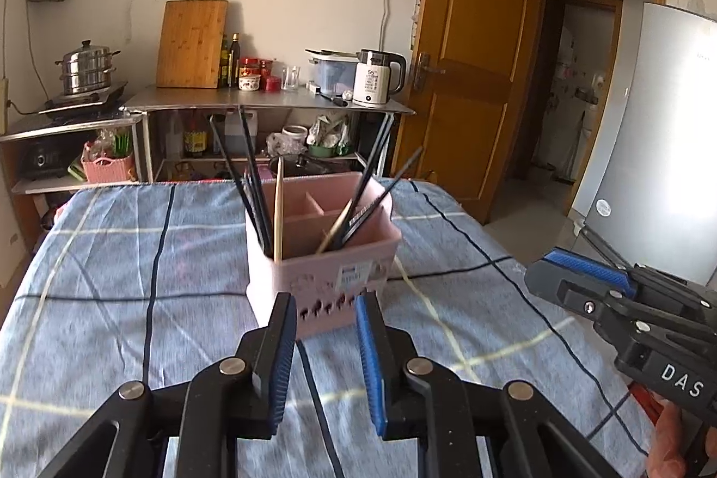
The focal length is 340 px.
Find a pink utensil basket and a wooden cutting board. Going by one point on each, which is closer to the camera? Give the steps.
Pink utensil basket: pixel (325, 282), depth ≈ 32.3 cm
Wooden cutting board: pixel (189, 51), depth ≈ 133.3 cm
Comparison: 32.3 < 133.3
Answer: pink utensil basket
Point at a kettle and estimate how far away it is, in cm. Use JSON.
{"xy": [374, 91], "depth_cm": 129.1}
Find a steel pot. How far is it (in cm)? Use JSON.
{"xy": [86, 66], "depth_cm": 99.5}
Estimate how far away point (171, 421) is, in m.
0.061
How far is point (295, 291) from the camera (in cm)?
31.2
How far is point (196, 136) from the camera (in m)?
1.468
